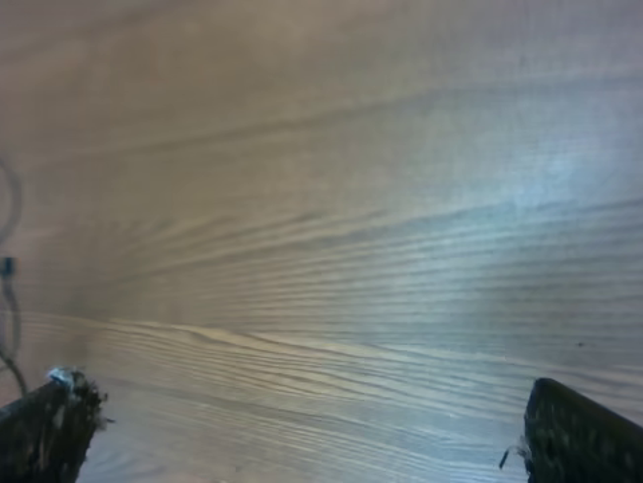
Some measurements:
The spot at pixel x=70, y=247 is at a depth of 56.8 centimetres.
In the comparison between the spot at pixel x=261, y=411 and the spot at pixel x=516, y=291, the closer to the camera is the spot at pixel x=516, y=291.
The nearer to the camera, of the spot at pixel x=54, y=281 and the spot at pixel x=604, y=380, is the spot at pixel x=604, y=380.
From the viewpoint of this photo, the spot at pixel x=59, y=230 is 57.8 centimetres away.
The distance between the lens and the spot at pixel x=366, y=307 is 39.0 centimetres.
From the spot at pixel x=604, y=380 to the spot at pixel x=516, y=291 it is 8.4 centimetres.
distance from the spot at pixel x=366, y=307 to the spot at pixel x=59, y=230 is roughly 44.1 centimetres
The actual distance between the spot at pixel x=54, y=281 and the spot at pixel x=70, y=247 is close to 5.7 centimetres.
